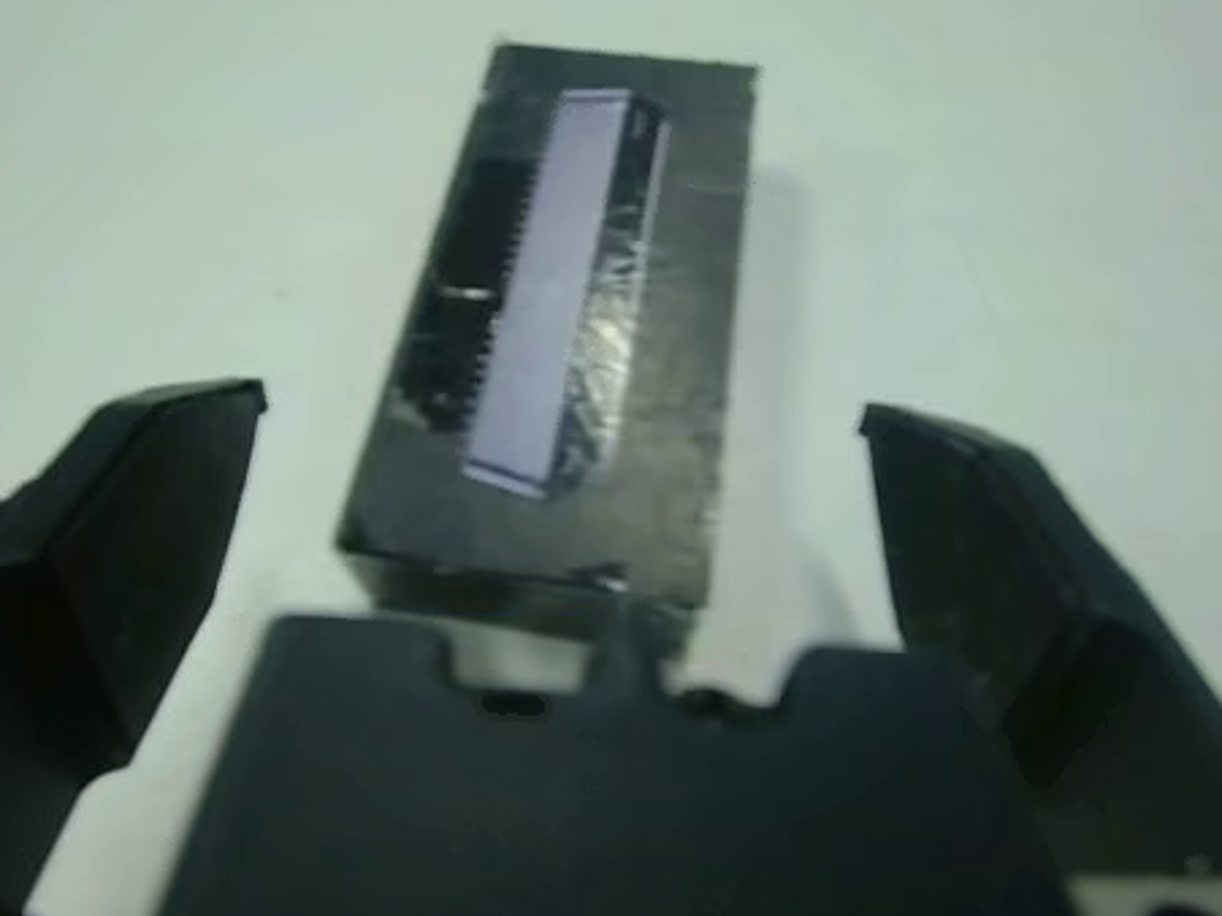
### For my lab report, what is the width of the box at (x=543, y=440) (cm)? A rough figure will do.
About 5 centimeters.

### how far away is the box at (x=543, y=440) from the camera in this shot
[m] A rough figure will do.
About 0.11 meters.

